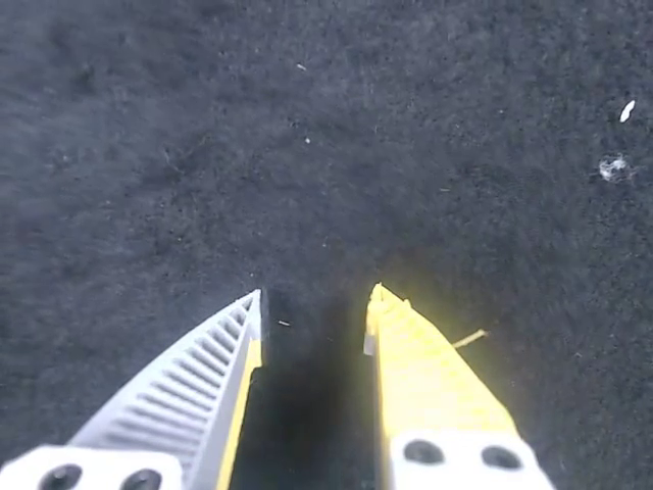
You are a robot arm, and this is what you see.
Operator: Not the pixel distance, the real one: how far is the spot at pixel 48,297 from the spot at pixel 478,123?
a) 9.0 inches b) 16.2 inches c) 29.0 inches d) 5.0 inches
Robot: d
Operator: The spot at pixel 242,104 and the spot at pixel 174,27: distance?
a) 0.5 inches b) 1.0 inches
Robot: b
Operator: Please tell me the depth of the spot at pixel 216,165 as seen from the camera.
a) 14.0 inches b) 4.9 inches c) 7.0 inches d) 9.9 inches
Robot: b
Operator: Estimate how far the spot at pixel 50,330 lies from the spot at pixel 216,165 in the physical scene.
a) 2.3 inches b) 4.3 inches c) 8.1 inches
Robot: a
